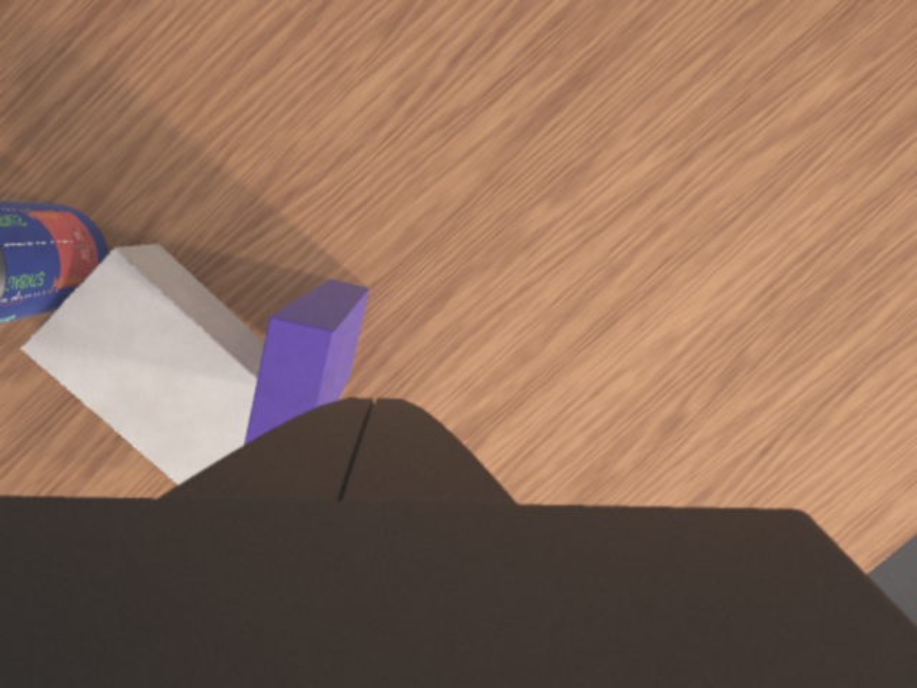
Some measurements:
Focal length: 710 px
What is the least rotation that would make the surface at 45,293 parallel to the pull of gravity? approx. 0°
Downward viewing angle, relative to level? approx. 80°
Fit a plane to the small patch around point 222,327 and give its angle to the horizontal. approx. 90°
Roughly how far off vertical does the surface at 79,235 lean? approx. 0°
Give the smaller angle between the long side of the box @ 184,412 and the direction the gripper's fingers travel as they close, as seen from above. approx. 43°
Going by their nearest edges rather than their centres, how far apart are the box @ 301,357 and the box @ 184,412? approx. 0.9 cm
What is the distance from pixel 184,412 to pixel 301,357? approx. 15.8 cm
